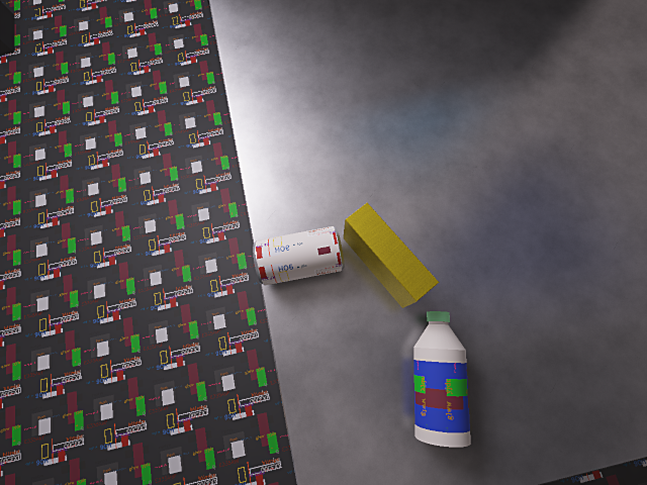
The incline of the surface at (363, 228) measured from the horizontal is 1°.
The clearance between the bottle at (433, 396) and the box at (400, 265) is 2.3 cm.
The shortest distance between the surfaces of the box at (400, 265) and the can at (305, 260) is 0.9 cm.
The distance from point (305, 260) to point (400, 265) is 12.7 cm.
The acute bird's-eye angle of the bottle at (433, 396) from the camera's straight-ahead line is 8°.
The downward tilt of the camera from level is 75°.
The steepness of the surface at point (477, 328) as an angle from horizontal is 0°.
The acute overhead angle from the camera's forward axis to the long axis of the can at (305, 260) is 84°.
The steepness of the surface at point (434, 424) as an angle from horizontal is 32°.
